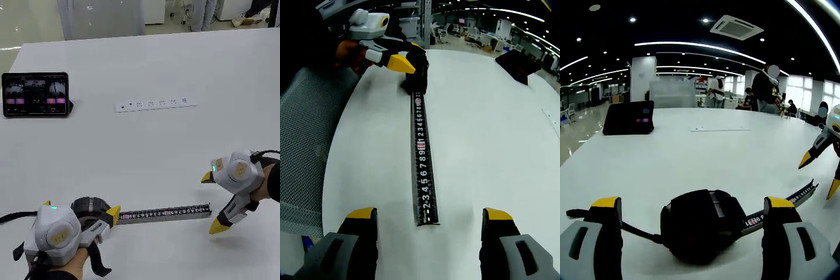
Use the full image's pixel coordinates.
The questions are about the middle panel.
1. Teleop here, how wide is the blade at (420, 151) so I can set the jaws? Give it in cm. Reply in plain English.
The physical width of the blade at (420, 151) comes out to 2.6 cm.
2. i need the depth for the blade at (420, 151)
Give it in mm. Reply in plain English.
The depth of the blade at (420, 151) is 170 mm.
